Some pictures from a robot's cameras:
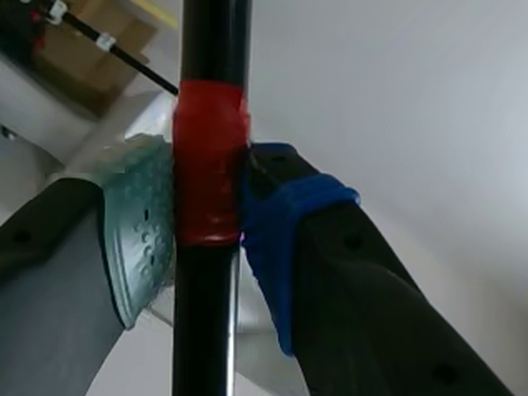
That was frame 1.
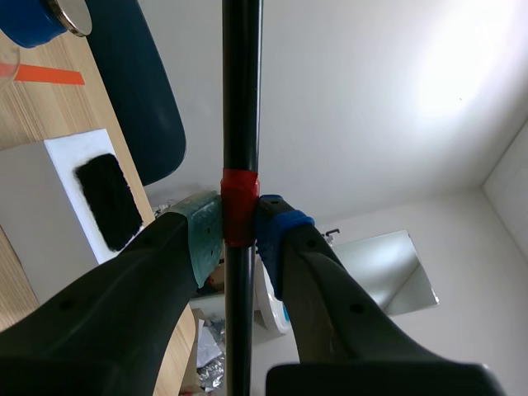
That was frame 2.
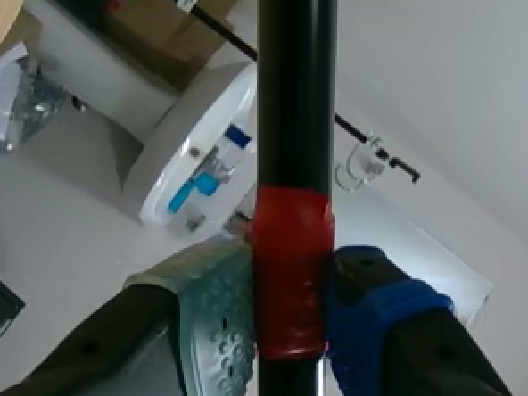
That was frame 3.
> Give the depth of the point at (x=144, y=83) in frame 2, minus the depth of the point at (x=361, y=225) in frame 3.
-1.89 m
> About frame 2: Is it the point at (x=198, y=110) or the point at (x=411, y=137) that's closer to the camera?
The point at (x=198, y=110)
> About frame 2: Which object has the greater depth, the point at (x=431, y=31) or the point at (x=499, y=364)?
The point at (x=499, y=364)
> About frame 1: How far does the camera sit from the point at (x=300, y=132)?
2.42 m
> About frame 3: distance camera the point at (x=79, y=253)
2.34 m
